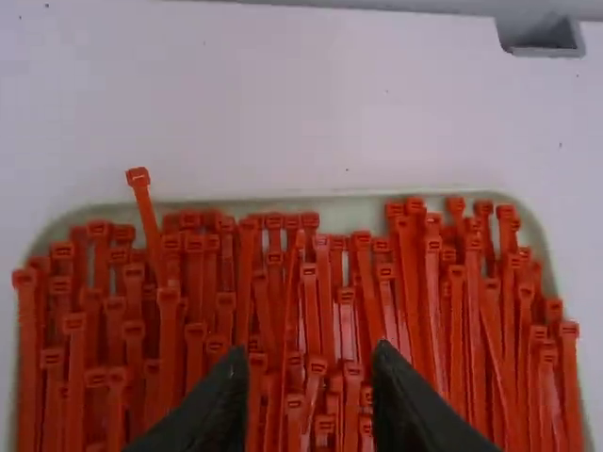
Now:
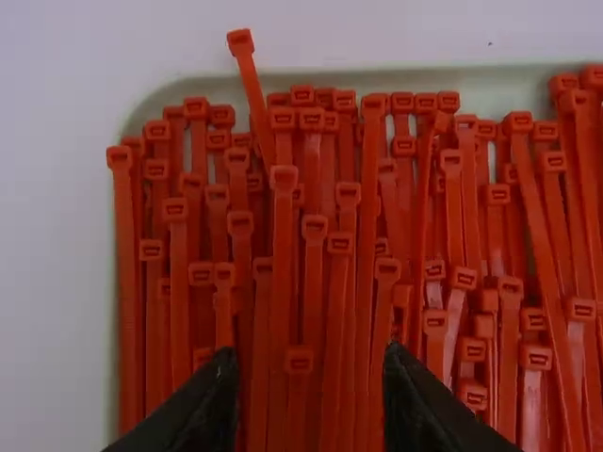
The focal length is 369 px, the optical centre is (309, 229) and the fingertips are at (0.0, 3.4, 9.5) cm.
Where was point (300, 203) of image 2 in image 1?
[184, 312]
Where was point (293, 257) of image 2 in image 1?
[178, 358]
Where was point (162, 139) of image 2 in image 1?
[67, 258]
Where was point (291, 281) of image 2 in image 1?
[176, 378]
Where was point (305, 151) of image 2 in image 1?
[190, 269]
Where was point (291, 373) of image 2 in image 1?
out of view
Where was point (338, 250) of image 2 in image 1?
[214, 350]
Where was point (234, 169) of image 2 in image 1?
[130, 282]
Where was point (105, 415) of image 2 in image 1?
out of view
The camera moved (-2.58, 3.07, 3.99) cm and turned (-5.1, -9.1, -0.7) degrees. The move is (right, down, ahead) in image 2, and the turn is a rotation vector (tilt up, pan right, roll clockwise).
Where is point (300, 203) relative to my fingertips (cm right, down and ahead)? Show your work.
Match in image 1: (184, 312)
Lens distortion: small
Without the rotation = (184, 312) rotated by (5.1, 9.1, 0.7) degrees = (247, 274)
Shift in y = 274 - 203 = 71 px
Pixels from centre = 274 - 229 = 45 px
Depth = (focal length * move down - pixels from centre * move ahead) / shift = (369 * 3.07 - 45 * 3.99) / 71 = (1132.83 - 179.55) / 71 = 953.28 / 71 = 13.4 cm
Right of the camera = (x - centre x) * depth / focal length = (300 - 309) * 13.4 / 369 = -0.3 cm
Down from the camera = (y - centre y) * depth / focal length = (203 - 229) * 13.4 / 369 = -0.9 cm
Offset = (right, down, depth) - fingertips = (-0.3, -0.9, 13.4) - (0.0, 3.4, 9.5) = (-0.3, -4.3, 3.9) cm
Is that point where the fingertips would close? no
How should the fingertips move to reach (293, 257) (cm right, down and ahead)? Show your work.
Match in image 1: (178, 358)
Lens distortion: small
Without the rotation = (178, 358) rotated by (5.1, 9.1, 0.7) degrees = (242, 316)
Shift in y = 316 - 257 = 59 px
Pixels from centre = 316 - 229 = 87 px
Depth = (focal length * move down - pixels from centre * move ahead) / shift = (369 * 3.07 - 87 * 3.99) / 59 = (1132.83 - 347.13) / 59 = 785.7 / 59 = 13.3 cm
Right of the camera = (x - centre x) * depth / focal length = (293 - 309) * 13.3 / 369 = -0.6 cm
Down from the camera = (y - centre y) * depth / focal length = (257 - 229) * 13.3 / 369 = 1.0 cm
Offset = (right, down, depth) - fingertips = (-0.6, 1.0, 13.3) - (0.0, 3.4, 9.5) = (-0.6, -2.4, 3.8) cm
Is that point where the fingertips would close? no
